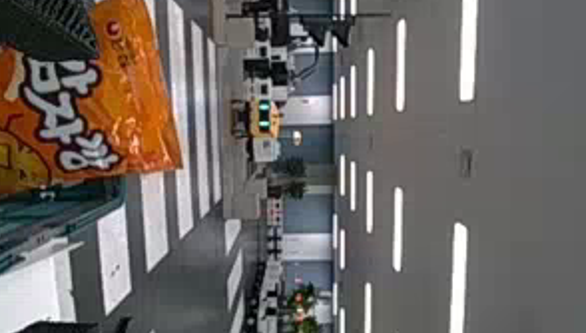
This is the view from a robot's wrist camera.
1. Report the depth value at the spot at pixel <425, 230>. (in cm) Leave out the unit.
520.9
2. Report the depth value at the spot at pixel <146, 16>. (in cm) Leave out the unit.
38.7
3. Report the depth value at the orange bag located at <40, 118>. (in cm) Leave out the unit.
36.2
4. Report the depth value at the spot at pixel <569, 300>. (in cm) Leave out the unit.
258.1
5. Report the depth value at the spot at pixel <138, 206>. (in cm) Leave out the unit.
294.5
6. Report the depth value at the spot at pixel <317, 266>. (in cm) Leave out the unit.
1300.3
